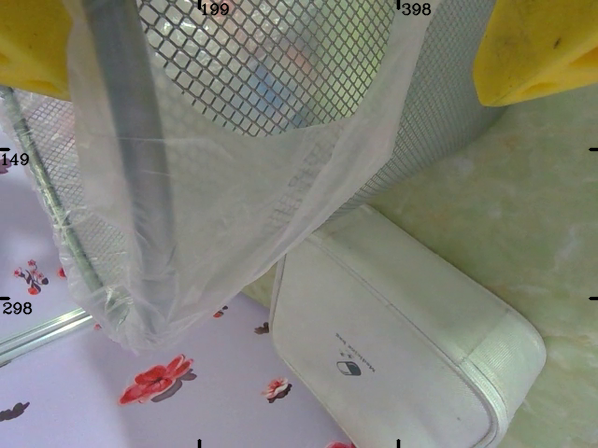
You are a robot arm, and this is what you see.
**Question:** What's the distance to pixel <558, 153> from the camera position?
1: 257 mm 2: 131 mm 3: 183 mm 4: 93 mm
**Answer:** 1

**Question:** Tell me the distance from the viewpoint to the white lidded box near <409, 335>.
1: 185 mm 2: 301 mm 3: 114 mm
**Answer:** 2

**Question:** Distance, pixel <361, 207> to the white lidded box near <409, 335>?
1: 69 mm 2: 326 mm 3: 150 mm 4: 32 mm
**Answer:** 3

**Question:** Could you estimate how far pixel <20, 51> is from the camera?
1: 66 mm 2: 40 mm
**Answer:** 1

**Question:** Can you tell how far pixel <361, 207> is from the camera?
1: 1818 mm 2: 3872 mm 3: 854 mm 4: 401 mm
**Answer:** 4

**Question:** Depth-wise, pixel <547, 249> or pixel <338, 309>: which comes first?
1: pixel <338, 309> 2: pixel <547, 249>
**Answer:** 2

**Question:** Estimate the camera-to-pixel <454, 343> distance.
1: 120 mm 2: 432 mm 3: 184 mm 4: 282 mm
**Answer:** 4

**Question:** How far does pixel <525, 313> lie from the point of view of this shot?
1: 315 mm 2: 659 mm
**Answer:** 1

